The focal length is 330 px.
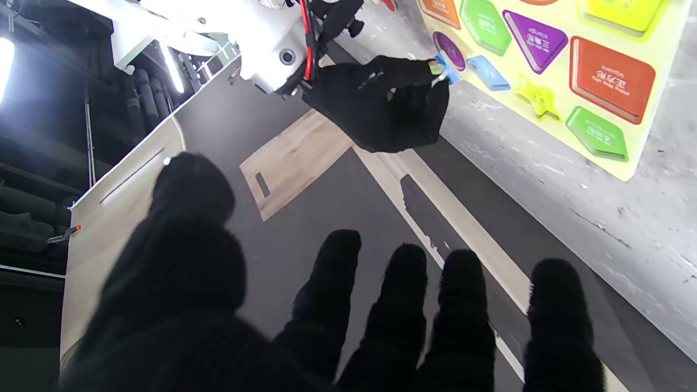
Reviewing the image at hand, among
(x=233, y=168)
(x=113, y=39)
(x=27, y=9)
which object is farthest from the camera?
(x=113, y=39)

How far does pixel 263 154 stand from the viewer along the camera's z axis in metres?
0.88

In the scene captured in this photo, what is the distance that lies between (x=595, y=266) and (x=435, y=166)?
0.30 m

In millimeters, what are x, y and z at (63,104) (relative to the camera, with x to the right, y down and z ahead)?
(-2409, -766, 2750)

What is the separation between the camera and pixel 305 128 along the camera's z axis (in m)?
0.84

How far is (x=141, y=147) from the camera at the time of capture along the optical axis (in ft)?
3.81

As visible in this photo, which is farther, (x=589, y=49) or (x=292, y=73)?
(x=292, y=73)

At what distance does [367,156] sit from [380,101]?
0.43 metres

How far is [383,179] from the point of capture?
0.68m

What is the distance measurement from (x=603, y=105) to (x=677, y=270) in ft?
0.55

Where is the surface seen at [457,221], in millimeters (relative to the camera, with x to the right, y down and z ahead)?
(187, 43, 580)

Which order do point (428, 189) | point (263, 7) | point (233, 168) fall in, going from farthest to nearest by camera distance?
point (233, 168) > point (428, 189) > point (263, 7)

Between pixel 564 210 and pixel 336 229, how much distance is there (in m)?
0.42

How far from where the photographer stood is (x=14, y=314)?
6.613 ft

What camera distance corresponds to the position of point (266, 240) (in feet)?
2.50

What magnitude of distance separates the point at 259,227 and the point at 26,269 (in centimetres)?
245.9

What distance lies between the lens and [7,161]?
7.719 ft

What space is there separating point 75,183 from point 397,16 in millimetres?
3334

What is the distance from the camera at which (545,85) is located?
0.24m

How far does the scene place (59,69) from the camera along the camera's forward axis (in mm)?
2802

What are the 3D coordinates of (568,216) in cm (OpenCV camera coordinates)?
(24.0, 2.3, 36.6)

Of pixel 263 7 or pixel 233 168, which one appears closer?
pixel 263 7

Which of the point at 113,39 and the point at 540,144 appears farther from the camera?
the point at 113,39
